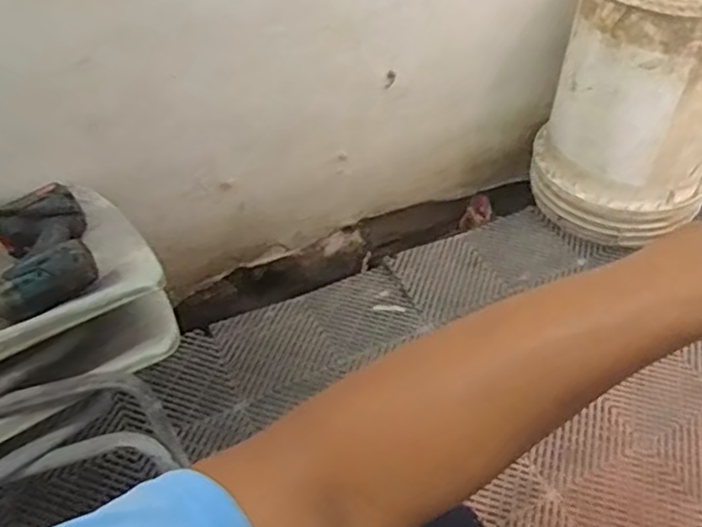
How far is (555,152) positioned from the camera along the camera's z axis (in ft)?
4.945

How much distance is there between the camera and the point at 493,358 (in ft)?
1.095

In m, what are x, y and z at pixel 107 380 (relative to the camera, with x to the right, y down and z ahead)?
(-0.292, 0.141, 0.809)

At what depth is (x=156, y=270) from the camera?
0.836 metres

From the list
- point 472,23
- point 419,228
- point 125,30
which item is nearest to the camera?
point 125,30

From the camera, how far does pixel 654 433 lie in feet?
3.838

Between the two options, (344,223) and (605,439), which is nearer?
(605,439)

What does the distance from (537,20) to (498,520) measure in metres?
0.997

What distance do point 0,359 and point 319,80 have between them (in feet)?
2.517

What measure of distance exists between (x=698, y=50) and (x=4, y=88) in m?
1.171

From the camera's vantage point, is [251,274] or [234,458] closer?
[234,458]

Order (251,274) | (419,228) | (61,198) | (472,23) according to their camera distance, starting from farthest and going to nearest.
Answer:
(419,228) > (251,274) > (472,23) > (61,198)

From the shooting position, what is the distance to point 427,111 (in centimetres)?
143.1

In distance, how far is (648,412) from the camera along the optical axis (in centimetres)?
119.6

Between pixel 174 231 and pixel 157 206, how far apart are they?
65 millimetres

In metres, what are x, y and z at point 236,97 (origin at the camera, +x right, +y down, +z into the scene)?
(-0.210, -0.305, 1.231)

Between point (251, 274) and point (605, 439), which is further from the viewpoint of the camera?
point (251, 274)

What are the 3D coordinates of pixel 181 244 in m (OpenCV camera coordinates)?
(-0.342, -0.038, 1.356)

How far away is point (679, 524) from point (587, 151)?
745mm

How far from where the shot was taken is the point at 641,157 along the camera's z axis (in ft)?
4.360

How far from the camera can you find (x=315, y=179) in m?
1.419

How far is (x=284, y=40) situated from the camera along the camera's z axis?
1200 millimetres

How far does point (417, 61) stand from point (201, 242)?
0.572 m
